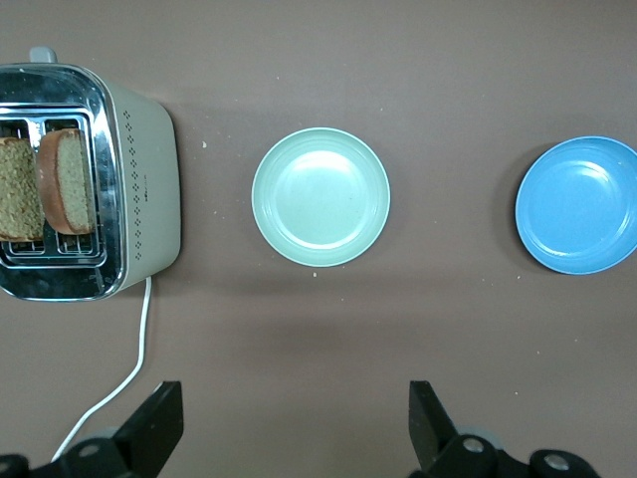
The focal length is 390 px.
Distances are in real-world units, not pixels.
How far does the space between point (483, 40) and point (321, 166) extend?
0.29 m

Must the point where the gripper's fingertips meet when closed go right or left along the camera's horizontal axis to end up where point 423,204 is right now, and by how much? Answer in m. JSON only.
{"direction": "right", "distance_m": 0.161}

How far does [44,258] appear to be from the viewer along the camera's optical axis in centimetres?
41.3

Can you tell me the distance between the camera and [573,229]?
0.56 metres

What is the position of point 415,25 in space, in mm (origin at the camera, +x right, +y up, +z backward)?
(131, 305, -536)

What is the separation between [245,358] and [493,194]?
45.6cm

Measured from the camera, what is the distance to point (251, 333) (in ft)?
2.00

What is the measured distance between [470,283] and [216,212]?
1.315 ft

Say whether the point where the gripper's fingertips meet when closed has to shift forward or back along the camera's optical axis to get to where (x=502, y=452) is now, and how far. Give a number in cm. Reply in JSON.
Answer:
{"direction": "back", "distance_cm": 5.9}

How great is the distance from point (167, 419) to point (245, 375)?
51.3 centimetres

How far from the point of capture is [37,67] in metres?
0.39

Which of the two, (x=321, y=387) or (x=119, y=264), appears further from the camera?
(x=321, y=387)

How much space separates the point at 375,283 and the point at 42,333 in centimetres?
54.2

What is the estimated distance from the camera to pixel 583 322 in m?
0.59

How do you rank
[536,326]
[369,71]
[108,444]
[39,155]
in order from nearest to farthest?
[108,444]
[39,155]
[369,71]
[536,326]

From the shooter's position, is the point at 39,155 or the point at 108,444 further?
the point at 39,155

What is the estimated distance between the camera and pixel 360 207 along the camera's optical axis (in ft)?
1.86

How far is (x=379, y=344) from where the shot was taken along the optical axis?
0.61m

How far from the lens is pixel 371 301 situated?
0.60m

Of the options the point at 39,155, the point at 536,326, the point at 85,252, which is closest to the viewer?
the point at 39,155

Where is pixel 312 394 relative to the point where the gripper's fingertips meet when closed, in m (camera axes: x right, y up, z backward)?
(-0.005, -0.183, -0.458)

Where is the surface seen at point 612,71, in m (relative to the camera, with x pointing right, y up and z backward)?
(0.408, 0.241, -0.537)

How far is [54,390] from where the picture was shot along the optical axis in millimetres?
632

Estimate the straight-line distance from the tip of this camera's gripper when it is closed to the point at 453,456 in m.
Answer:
0.08

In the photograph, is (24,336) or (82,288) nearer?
(82,288)

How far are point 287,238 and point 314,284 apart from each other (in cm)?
8.3

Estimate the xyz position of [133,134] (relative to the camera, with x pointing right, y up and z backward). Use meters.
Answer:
(-0.213, 0.123, -0.435)
